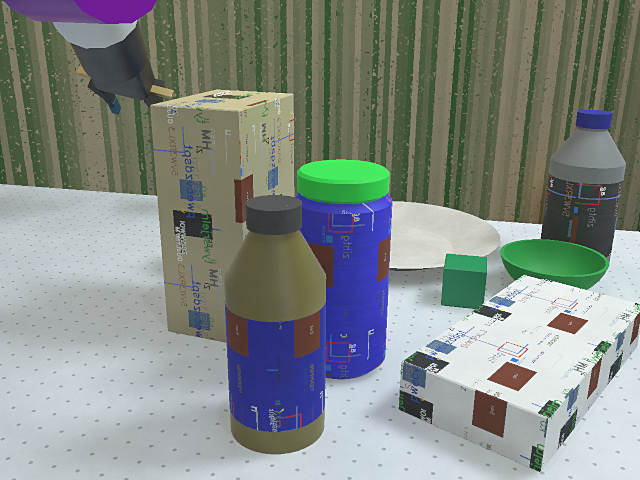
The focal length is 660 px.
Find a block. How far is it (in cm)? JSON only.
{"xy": [464, 281], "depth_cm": 54.2}
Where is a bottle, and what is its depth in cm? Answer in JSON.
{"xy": [275, 331], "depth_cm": 34.4}
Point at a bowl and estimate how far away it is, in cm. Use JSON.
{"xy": [554, 262], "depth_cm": 61.5}
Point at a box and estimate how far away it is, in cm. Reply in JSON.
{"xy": [212, 191], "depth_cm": 45.3}
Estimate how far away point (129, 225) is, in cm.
74.9
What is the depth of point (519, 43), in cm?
296.7
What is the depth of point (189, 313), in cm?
49.4
